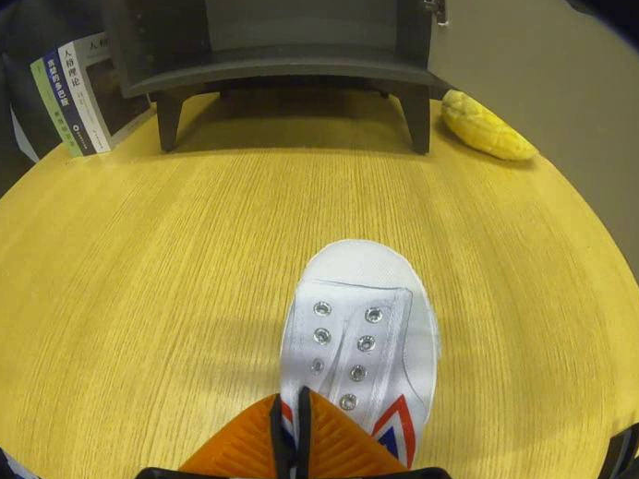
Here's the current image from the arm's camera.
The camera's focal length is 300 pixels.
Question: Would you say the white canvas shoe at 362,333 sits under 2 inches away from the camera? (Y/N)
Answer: N

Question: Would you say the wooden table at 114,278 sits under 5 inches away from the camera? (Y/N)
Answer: N

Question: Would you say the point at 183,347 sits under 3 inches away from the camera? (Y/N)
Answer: N

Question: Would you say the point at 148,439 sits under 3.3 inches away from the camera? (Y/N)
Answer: N

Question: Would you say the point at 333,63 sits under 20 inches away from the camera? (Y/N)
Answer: Y

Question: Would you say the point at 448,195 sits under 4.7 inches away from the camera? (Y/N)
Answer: N

